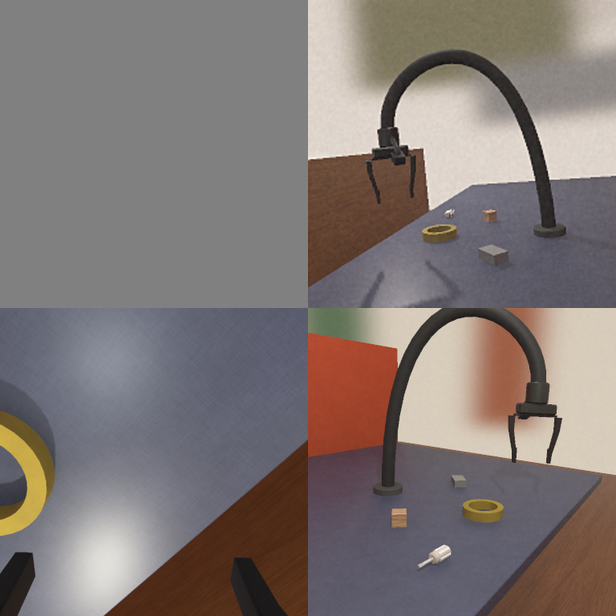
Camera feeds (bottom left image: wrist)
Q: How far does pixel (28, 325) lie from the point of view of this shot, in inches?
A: 8.8 in
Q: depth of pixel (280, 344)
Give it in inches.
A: 9.1 in
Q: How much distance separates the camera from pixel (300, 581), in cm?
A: 57.8 cm
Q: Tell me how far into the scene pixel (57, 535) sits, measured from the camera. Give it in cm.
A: 29.8 cm
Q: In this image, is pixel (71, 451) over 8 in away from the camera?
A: Yes
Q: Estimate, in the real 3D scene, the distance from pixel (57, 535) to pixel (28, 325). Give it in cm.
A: 18.4 cm
